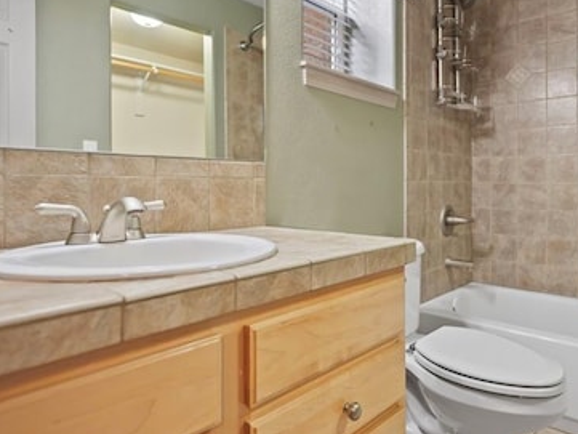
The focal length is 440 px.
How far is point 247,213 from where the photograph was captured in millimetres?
1327

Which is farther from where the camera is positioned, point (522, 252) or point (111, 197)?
point (522, 252)

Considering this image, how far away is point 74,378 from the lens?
0.52 m

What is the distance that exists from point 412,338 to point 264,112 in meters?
1.18

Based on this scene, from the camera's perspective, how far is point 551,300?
2.24 metres

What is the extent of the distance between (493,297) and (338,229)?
1296mm

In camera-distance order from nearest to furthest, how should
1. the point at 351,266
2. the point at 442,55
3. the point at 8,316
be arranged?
the point at 8,316 → the point at 351,266 → the point at 442,55

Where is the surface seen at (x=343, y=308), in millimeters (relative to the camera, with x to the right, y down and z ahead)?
(104, 162, 800)

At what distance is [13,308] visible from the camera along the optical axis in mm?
503

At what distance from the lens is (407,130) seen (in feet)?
6.61

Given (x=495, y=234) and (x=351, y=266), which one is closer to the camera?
(x=351, y=266)

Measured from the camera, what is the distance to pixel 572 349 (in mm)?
1671

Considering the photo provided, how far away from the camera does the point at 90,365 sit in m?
0.53

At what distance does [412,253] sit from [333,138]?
77 centimetres

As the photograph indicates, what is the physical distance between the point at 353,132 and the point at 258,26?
0.58 metres

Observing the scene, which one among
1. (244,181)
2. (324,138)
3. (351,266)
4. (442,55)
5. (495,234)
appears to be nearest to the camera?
(351,266)

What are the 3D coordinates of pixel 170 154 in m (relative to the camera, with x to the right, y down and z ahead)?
(-0.30, -0.17, 1.17)

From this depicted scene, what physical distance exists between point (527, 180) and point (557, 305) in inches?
27.5

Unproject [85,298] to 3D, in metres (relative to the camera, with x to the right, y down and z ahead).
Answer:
(-0.22, 0.09, 0.53)

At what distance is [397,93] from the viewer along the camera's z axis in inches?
75.7

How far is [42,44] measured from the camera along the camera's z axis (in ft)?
3.19

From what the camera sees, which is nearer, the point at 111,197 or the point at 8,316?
the point at 8,316

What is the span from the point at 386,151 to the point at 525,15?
133cm
